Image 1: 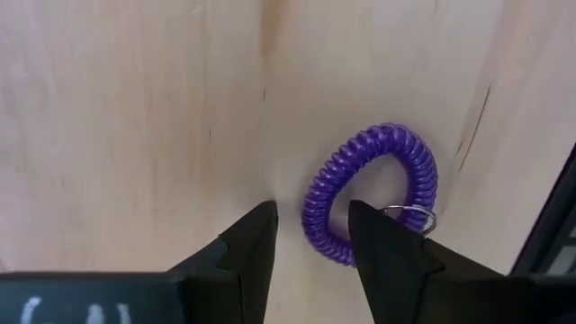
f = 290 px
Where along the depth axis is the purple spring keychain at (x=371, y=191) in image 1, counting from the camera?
0.099 metres

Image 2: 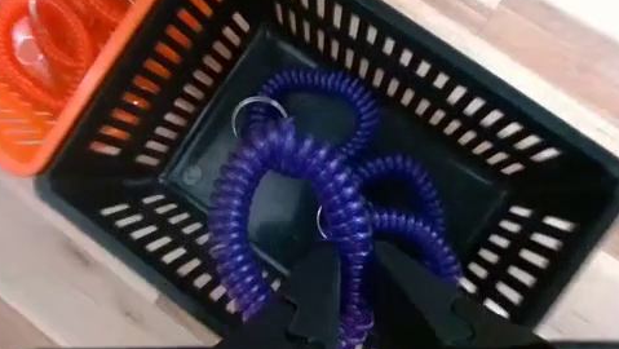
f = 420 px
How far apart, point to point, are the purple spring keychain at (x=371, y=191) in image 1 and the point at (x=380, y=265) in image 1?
0.027 metres

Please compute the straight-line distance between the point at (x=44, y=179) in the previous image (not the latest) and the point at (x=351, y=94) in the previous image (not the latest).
0.093 metres

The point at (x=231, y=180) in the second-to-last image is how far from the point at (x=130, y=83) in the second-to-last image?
0.039 metres

